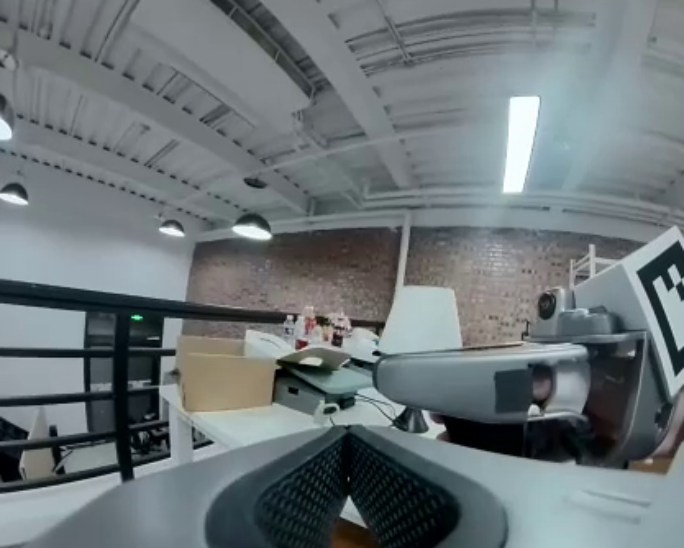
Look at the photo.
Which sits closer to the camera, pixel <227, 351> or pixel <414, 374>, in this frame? Pixel <414, 374>
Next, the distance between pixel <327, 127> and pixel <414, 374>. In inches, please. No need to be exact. 119 inches
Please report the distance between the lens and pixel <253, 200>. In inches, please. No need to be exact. 193 inches
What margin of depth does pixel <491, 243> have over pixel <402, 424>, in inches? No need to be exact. 96 inches
